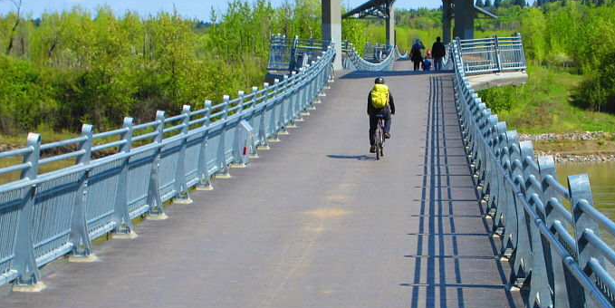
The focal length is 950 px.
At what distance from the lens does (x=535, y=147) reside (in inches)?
3015

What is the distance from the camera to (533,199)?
7.86m

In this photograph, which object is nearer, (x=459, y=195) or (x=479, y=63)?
(x=459, y=195)

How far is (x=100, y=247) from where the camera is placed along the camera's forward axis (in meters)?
11.9

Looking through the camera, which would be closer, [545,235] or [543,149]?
[545,235]

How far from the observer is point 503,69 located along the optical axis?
1731 inches

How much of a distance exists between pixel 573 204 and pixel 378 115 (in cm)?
1622

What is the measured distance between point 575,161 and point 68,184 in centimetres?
6689

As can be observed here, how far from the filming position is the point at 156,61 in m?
79.5

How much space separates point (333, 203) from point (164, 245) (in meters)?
4.10

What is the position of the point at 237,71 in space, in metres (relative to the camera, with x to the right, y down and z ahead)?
(-5.57, -6.62, 75.62)

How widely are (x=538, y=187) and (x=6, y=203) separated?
4914mm

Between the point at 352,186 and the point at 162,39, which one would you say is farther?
the point at 162,39

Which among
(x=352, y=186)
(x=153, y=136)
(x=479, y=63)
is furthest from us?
(x=479, y=63)

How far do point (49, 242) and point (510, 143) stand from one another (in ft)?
17.2

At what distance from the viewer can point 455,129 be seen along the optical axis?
1082 inches

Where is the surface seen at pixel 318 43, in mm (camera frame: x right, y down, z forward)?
(856, -8711, 74232)

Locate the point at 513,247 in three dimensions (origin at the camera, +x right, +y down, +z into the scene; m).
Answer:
(2.34, 1.07, 10.83)

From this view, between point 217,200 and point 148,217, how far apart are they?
2008mm

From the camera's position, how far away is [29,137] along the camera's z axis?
9398 mm

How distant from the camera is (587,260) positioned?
511 centimetres

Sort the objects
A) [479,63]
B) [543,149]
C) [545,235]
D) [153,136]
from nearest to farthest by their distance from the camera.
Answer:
[545,235], [153,136], [479,63], [543,149]

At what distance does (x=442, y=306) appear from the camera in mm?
8779
